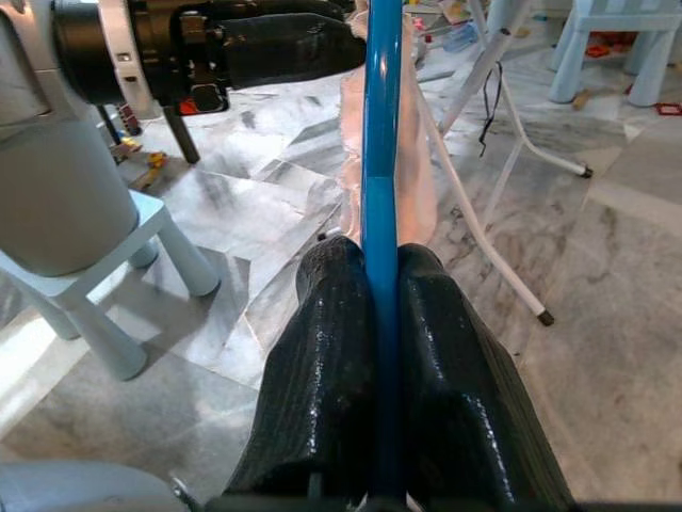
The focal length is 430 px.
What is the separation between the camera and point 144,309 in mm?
1158

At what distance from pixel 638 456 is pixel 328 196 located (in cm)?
99.0

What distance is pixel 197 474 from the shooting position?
2.811 ft

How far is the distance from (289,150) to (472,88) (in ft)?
2.846

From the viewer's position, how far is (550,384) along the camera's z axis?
87.7cm

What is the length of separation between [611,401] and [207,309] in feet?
3.077

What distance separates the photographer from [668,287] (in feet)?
3.239

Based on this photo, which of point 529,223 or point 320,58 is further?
point 529,223

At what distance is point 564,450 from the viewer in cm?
79.6

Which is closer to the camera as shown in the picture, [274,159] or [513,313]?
[513,313]

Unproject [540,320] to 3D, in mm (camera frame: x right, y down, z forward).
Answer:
(450, 154, 961)

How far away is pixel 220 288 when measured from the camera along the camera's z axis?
1168 mm

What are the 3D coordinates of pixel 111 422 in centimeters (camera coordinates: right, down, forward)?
(-50.9, 38.0, 95.3)

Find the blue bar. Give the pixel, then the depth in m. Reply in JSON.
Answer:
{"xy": [382, 212], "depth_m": 0.086}

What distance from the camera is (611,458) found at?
77.9 cm

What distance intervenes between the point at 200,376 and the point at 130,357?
167 millimetres

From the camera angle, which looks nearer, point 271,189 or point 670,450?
point 670,450

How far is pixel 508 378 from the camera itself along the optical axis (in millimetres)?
63
